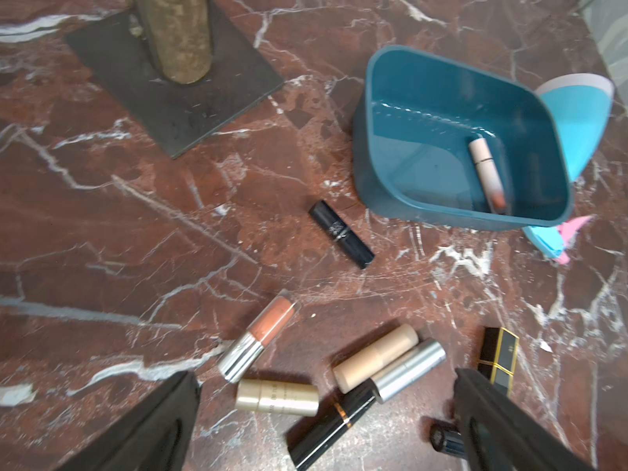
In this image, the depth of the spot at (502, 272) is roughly thirty-one centimetres.
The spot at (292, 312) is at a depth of twenty-three centimetres.
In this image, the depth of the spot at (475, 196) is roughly thirty-two centimetres.
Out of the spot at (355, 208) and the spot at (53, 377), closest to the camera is the spot at (53, 377).
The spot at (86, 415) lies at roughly nineteen centimetres from the camera.
